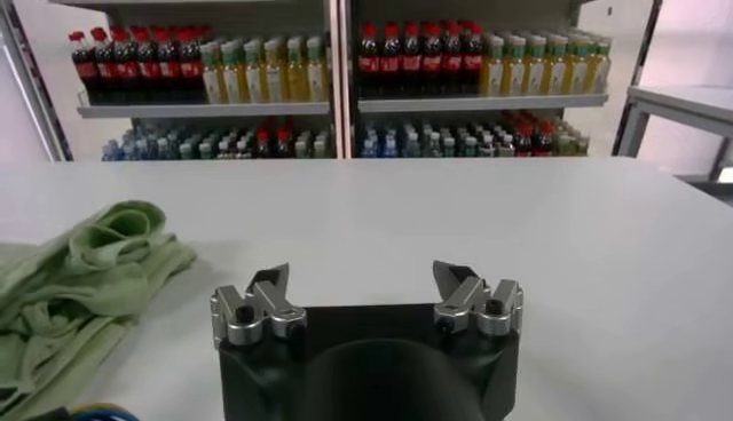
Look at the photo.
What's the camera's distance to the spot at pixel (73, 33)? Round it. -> around 50 in
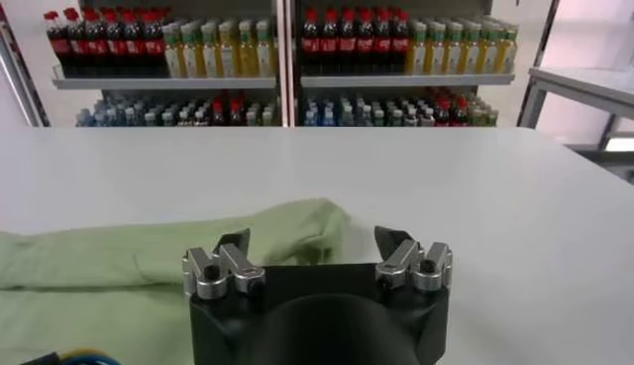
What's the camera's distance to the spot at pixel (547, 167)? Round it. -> around 19 in
